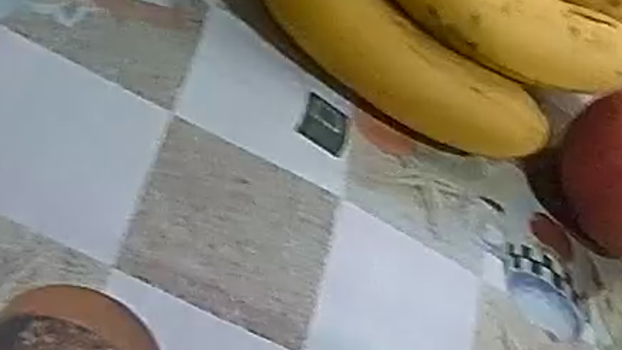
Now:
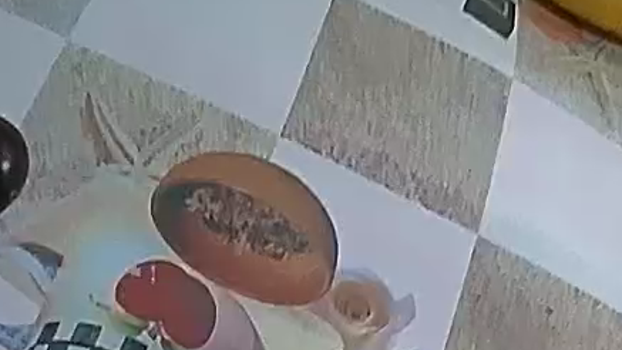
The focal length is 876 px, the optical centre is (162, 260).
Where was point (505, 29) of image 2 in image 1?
[338, 146]
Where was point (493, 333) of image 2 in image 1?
out of view
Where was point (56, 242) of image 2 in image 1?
out of view
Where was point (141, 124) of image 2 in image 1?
out of view
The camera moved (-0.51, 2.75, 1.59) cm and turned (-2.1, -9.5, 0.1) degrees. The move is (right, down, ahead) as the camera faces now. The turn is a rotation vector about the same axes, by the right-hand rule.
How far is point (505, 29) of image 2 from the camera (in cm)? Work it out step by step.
In image 1: (338, 146)
Lens distortion: too large to triangulate
Estimated depth ~ 28.1 cm
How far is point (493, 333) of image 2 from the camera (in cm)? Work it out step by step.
In image 1: out of view, so can't triangulate
Estimated depth ~ 23.9 cm
